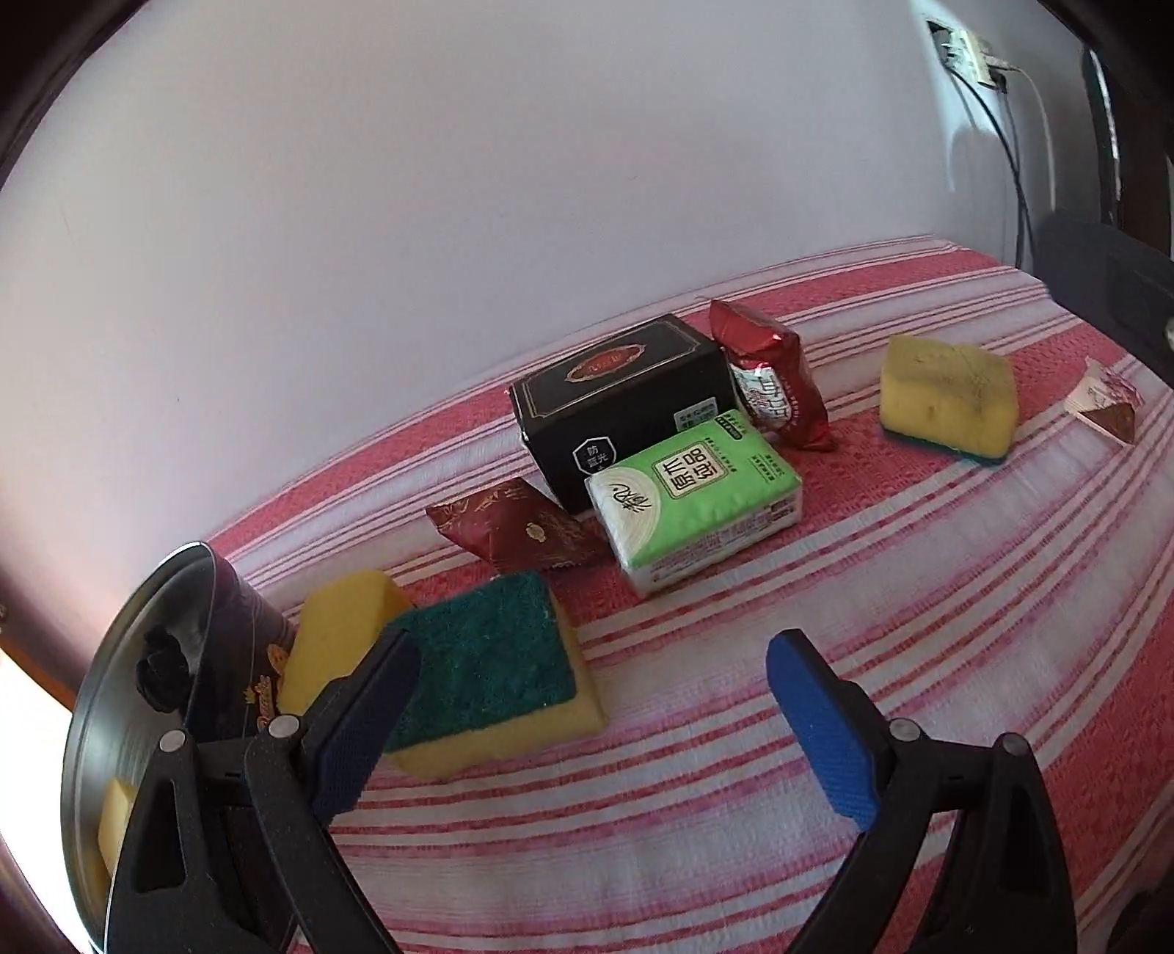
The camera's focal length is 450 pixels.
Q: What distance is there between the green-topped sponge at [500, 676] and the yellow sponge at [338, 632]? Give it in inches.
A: 3.1 inches
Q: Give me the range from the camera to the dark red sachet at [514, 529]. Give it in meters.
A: 0.163 meters
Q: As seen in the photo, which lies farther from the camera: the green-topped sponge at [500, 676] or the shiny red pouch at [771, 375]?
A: the shiny red pouch
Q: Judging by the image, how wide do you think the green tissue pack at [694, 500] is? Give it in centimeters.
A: 6.8 centimeters
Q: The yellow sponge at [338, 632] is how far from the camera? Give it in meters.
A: 0.153 meters
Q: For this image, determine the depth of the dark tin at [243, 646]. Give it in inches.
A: 5.4 inches
